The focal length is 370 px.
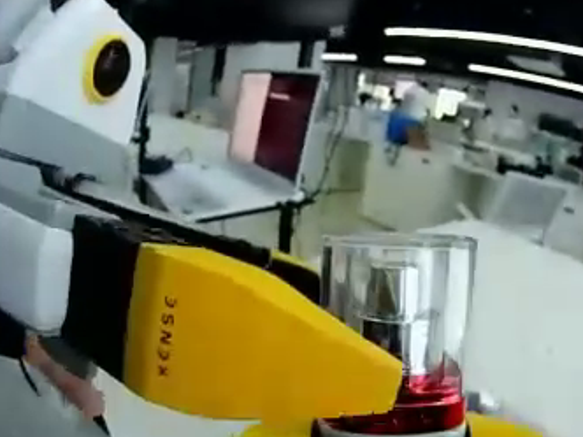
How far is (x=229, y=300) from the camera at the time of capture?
67 mm

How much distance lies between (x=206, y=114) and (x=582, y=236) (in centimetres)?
439.6

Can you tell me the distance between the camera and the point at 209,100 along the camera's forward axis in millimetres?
4661

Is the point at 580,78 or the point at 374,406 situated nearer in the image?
the point at 374,406

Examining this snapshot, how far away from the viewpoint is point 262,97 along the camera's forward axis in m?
0.826

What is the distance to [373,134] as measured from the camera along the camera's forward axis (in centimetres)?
316.4

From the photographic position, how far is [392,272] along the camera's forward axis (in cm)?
7.8

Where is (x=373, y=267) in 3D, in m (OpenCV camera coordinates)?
(0.018, 0.011, 0.080)

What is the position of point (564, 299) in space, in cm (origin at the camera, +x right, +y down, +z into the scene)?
(59.3, 17.7, 64.3)

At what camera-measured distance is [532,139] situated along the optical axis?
449.9cm

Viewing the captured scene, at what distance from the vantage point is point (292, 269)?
164mm

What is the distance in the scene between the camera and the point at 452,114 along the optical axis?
16.742 feet

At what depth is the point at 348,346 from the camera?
0.071 m

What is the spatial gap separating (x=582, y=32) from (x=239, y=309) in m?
4.858

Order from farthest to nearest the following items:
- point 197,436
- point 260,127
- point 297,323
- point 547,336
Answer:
point 260,127
point 547,336
point 197,436
point 297,323

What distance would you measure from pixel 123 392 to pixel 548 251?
1.135 meters

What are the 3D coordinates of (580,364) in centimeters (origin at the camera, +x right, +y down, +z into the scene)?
(45.7, 24.1, 43.4)

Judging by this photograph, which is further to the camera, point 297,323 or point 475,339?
point 475,339

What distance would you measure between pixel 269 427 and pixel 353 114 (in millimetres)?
3545

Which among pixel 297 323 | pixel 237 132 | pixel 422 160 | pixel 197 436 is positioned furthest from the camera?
pixel 422 160

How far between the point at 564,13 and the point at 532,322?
4.063 metres

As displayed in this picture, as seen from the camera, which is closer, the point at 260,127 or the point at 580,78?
the point at 260,127

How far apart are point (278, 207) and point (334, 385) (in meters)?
0.641
